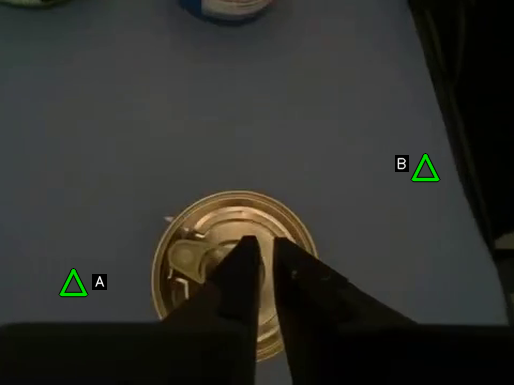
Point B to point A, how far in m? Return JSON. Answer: {"answer_m": 0.254}
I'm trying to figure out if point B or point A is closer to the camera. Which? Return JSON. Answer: {"answer": "point A"}
